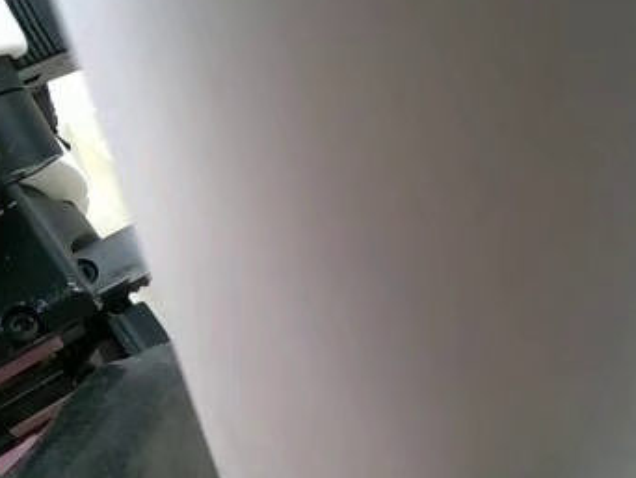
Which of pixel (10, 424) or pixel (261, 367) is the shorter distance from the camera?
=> pixel (261, 367)
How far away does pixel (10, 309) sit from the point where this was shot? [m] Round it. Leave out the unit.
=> 0.12
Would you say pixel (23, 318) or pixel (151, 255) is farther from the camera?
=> pixel (23, 318)
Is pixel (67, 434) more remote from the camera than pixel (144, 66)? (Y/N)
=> Y
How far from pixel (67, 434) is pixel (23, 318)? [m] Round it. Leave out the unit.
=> 0.05
